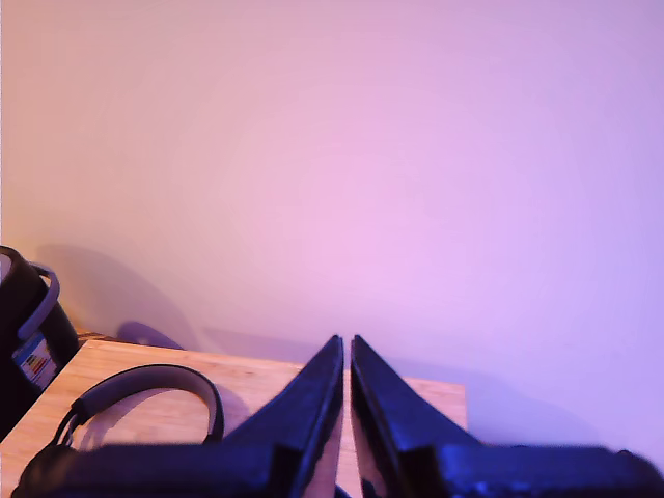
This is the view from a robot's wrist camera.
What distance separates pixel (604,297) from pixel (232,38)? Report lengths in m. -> Approximately 0.420 m.
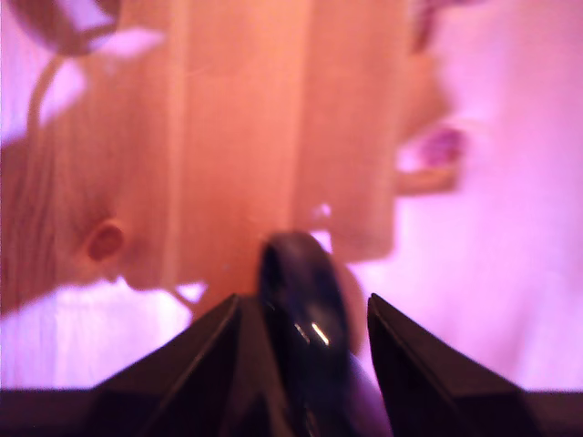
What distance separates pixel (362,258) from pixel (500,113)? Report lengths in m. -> Approximately 0.100 m.
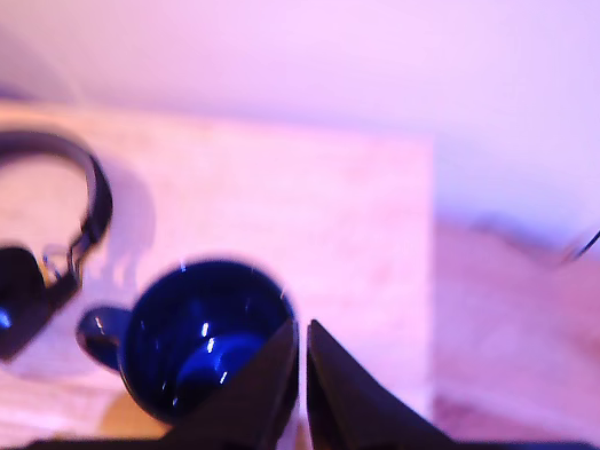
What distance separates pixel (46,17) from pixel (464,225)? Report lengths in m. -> Approximately 0.473 m.
